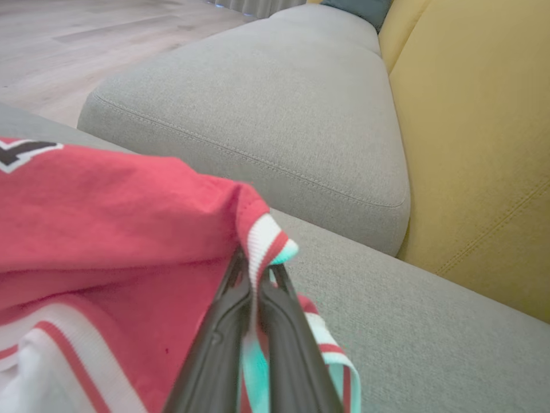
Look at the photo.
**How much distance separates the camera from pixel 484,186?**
It's 359 millimeters away.

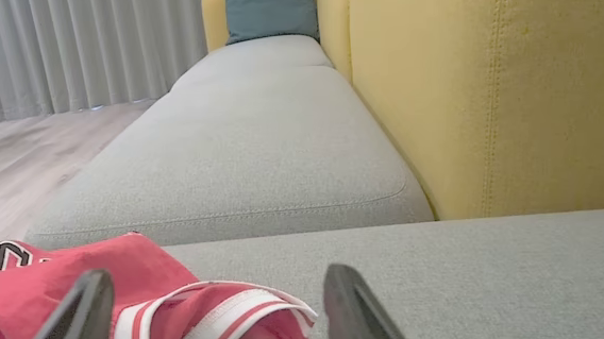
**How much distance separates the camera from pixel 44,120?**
It's 3588 millimeters away.

